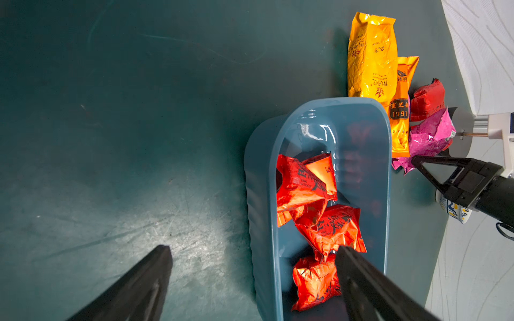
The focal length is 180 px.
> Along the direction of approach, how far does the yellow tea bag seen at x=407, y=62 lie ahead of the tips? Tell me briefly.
21 cm ahead.
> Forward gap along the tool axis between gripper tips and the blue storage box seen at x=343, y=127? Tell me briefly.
15 cm or so.
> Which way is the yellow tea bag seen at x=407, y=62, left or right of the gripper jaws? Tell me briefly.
I'd say right.
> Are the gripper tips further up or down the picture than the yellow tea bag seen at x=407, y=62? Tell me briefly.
In the picture, the gripper tips appear further down.
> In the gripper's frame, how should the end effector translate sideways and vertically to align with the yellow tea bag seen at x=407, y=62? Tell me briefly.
Move the gripper 21 cm right and 8 cm up.
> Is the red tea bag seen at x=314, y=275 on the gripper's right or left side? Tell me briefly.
Looks like right.
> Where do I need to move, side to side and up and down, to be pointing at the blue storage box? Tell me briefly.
About 11 cm right and 2 cm up.
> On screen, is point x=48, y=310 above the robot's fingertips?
No.
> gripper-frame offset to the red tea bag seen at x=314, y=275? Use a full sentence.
The gripper should go 7 cm right, 12 cm down and 6 cm forward.
